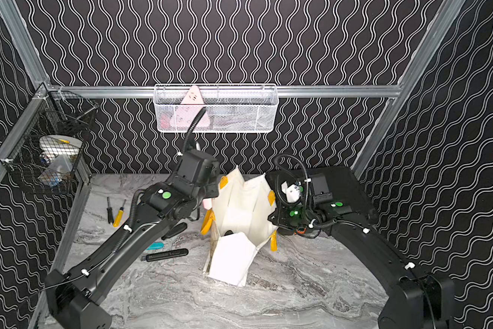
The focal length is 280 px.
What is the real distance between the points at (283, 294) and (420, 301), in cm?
49.5
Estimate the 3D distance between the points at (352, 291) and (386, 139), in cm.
58.7
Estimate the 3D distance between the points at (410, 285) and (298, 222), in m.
0.314
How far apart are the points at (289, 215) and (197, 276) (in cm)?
37.8
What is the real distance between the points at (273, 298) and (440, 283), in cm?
50.7
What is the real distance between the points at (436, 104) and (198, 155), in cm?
76.9
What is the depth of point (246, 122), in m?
0.911
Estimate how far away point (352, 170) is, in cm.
123.1
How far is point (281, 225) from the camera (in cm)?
76.7
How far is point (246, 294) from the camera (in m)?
0.903
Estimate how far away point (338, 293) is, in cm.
90.5
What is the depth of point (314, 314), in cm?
86.2
